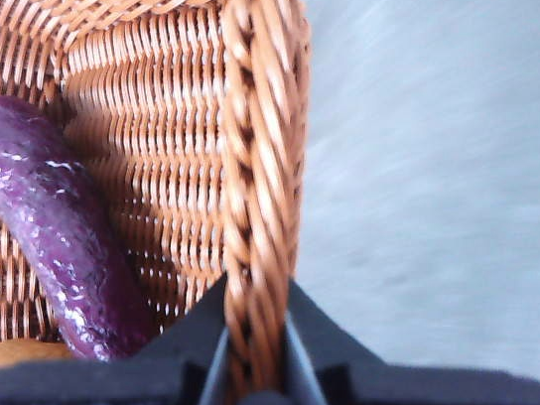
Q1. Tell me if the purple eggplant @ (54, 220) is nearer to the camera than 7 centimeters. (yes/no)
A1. No.

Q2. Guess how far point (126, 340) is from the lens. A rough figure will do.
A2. Around 17 centimeters.

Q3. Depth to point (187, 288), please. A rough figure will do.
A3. Around 18 centimeters.

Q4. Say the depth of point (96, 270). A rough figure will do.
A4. Around 18 centimeters.

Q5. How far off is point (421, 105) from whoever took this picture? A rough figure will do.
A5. Around 28 centimeters.

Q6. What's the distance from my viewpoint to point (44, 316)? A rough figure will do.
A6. Around 23 centimeters.

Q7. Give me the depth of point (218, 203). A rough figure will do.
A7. Around 17 centimeters.

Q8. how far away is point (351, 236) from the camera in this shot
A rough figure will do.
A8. Around 29 centimeters.

